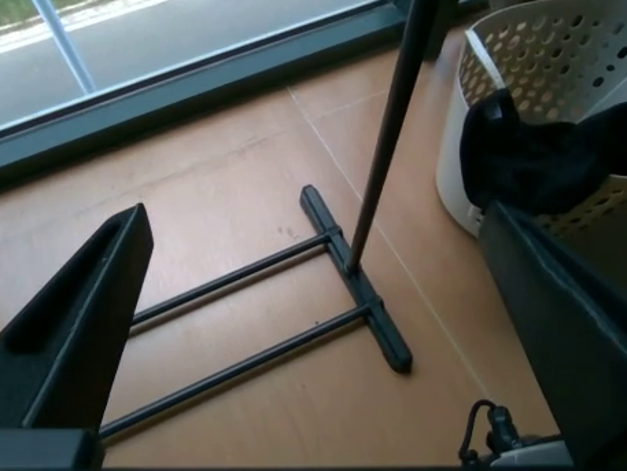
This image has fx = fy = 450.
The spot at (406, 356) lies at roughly 82.4 centimetres from the camera.
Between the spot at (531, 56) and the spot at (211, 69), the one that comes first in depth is the spot at (531, 56).
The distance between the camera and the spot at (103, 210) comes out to 96.3 centimetres.
